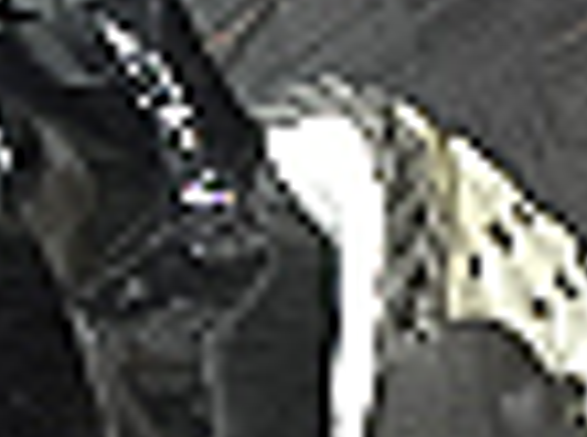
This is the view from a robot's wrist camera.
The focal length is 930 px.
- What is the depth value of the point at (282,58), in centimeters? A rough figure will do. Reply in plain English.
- Looking through the camera, the point at (282,58) is about 117 centimeters away.
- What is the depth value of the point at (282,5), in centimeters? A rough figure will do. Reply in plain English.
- Looking through the camera, the point at (282,5) is about 119 centimeters away.
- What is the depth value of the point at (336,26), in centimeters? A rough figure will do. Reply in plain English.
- Looking through the camera, the point at (336,26) is about 112 centimeters away.
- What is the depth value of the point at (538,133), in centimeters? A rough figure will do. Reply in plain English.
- Looking through the camera, the point at (538,133) is about 89 centimeters away.
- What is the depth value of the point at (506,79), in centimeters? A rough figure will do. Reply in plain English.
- Looking through the camera, the point at (506,79) is about 93 centimeters away.
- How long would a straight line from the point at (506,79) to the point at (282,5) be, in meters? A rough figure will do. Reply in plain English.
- The point at (506,79) and the point at (282,5) sit about 0.37 meters from each other.
